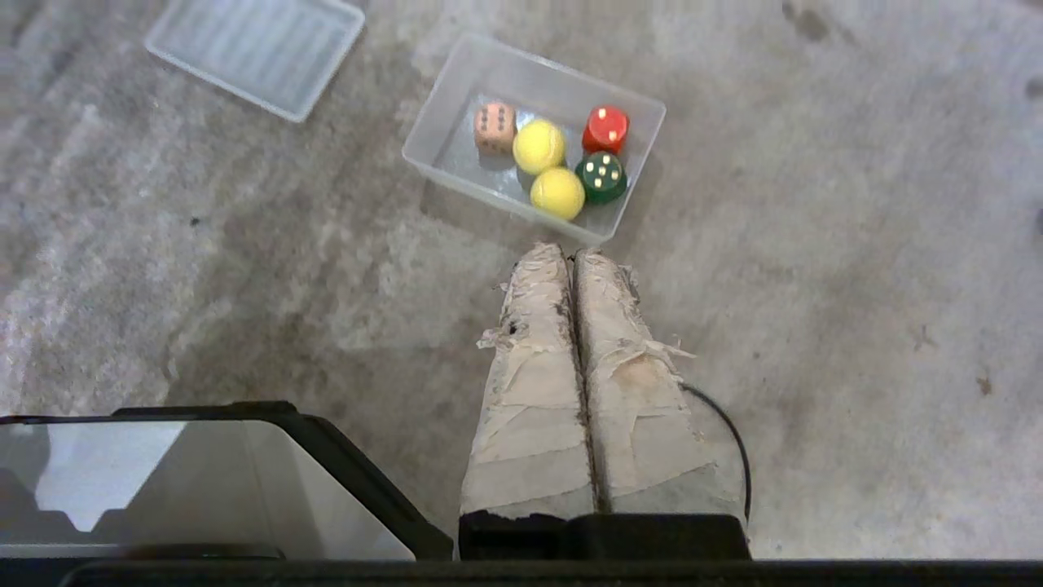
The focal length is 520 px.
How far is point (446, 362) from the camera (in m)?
0.635
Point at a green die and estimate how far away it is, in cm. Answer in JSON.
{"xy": [599, 169], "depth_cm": 60.5}
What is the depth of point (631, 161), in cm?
62.6
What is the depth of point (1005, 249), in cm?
62.5
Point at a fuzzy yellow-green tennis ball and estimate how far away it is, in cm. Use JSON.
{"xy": [556, 194], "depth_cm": 60.0}
